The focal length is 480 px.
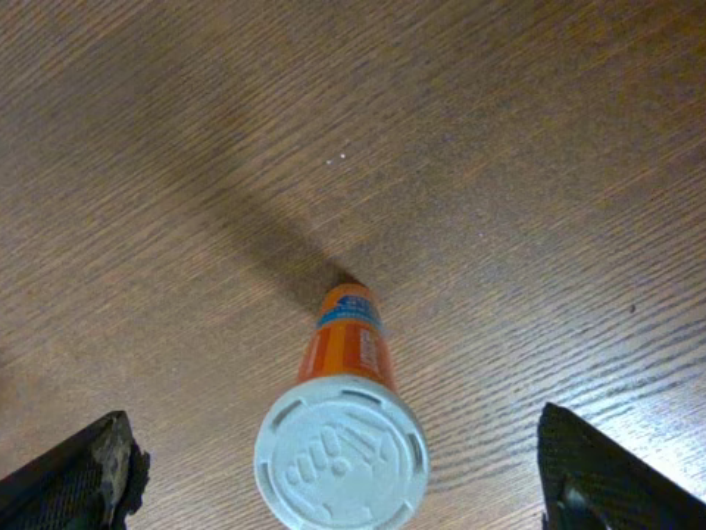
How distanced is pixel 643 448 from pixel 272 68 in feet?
0.812

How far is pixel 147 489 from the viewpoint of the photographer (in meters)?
0.240

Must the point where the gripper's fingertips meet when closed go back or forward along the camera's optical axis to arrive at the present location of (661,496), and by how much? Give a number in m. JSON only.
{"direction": "back", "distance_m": 0.029}

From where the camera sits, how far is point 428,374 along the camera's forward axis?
231 mm

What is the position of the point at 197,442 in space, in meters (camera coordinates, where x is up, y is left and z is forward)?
(-0.090, 0.079, 0.236)

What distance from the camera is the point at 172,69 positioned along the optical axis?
0.698 feet

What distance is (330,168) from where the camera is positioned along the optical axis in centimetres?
21.8

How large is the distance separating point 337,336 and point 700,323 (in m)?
0.186

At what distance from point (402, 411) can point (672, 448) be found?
0.690 feet

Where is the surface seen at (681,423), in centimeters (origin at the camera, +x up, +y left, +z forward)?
(-7.4, -15.3, 23.3)

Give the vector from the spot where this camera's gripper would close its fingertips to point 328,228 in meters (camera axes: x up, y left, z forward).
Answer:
(0.051, 0.004, 0.127)

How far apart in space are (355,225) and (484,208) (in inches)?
2.31

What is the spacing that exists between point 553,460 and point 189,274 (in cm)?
18.0

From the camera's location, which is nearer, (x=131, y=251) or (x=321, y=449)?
(x=321, y=449)

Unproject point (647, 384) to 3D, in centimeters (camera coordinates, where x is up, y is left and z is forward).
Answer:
(-5.6, -13.6, 23.0)

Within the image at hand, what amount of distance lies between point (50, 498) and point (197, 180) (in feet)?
0.566

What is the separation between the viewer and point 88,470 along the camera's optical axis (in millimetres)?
76

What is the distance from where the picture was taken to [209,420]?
23.5 centimetres

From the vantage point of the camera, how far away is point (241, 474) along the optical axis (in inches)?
9.39

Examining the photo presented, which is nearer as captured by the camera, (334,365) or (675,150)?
(334,365)

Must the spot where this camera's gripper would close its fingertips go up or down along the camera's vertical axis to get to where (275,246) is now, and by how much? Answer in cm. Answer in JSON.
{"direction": "up", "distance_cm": 4.3}

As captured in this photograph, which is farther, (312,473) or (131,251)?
(131,251)

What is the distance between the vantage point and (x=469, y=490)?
0.782ft

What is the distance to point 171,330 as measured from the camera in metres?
0.229

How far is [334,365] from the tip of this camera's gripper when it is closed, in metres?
0.018
